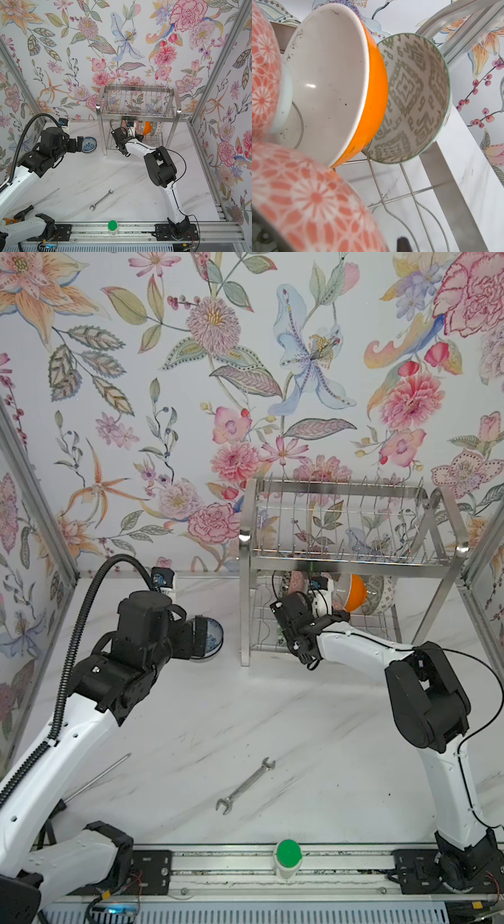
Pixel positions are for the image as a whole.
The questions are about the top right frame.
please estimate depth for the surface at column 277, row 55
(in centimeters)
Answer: 11.7 centimeters
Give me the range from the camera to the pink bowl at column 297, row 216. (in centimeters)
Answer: 5.7 centimeters
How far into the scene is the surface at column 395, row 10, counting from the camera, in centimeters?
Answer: 40.3 centimeters
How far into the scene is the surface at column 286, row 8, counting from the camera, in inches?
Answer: 12.2 inches
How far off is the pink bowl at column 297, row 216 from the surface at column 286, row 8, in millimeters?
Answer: 325 millimeters
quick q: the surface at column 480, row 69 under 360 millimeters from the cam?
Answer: no
